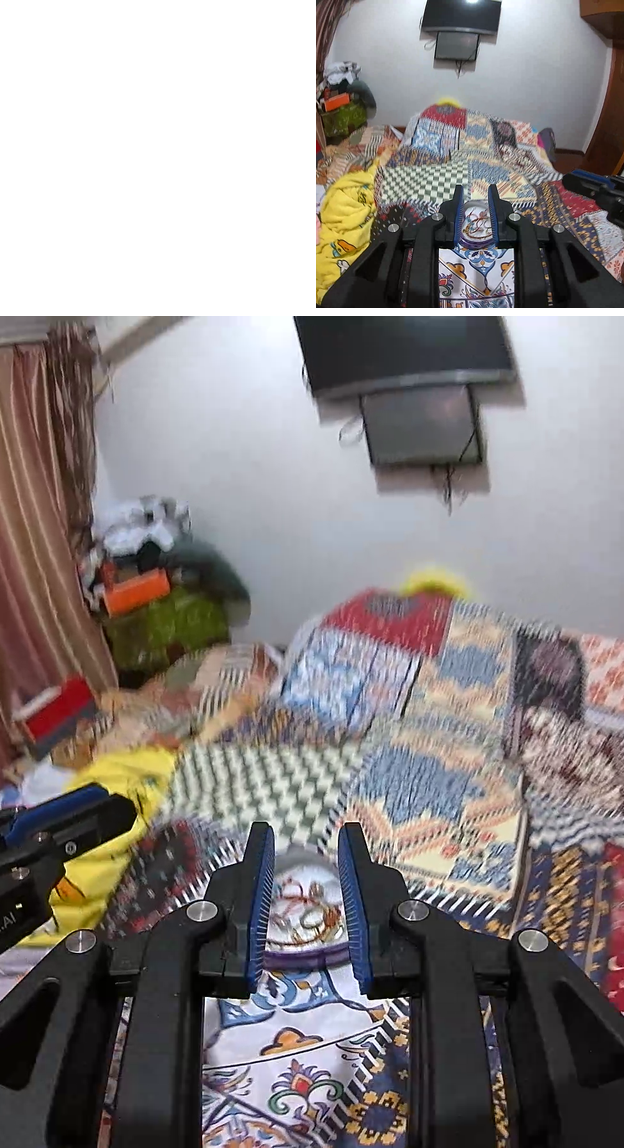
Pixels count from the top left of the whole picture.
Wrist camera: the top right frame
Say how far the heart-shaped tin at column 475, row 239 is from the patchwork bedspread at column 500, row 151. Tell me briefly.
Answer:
Around 0.505 m.
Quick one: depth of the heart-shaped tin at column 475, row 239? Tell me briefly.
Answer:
Somewhere near 0.229 m.
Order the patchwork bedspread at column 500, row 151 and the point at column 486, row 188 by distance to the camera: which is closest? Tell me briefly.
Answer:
Should be the point at column 486, row 188.
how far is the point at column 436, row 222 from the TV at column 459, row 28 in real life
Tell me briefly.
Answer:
roughly 1.491 m
